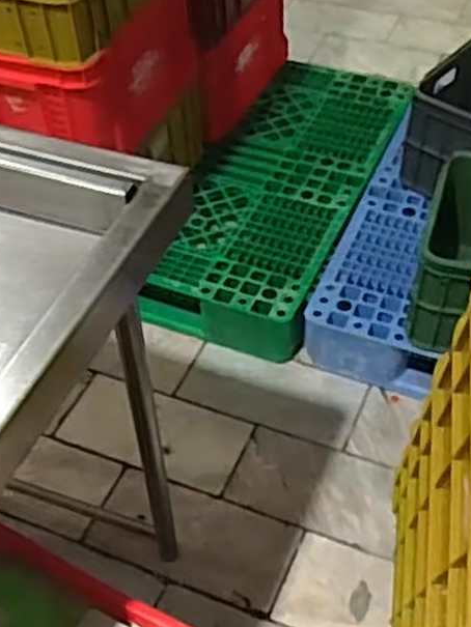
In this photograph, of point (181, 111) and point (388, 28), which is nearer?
point (181, 111)

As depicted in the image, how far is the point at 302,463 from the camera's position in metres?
1.621

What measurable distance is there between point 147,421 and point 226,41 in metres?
1.243

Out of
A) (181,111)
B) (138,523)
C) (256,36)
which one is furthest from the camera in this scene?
(256,36)

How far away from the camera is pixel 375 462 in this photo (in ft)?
5.322

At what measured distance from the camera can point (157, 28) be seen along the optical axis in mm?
1756

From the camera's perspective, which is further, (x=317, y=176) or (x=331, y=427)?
(x=317, y=176)

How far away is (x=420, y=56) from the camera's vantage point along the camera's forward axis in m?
2.622

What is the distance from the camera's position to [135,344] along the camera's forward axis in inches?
42.70

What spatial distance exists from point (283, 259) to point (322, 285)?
0.407 ft

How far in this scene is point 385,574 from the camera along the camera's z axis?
4.706 feet

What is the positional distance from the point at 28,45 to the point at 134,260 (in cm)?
82.5

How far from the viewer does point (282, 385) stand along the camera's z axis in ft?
5.806

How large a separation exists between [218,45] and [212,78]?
0.079 meters

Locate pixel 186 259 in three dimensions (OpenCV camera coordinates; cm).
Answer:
(-11.5, -12.3, 188.2)

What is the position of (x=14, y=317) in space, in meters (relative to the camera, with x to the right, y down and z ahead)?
(-0.233, 0.005, 0.840)

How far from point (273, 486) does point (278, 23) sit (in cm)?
135.0

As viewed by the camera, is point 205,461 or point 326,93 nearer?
point 205,461

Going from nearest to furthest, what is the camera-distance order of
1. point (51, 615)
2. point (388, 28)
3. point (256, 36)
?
point (51, 615) → point (256, 36) → point (388, 28)

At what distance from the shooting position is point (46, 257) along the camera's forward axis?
2.923 ft

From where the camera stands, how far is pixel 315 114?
228.1 cm

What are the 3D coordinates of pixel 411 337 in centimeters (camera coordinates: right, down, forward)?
(37.0, 5.2, 167.7)

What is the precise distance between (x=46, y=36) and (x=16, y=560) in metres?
0.947
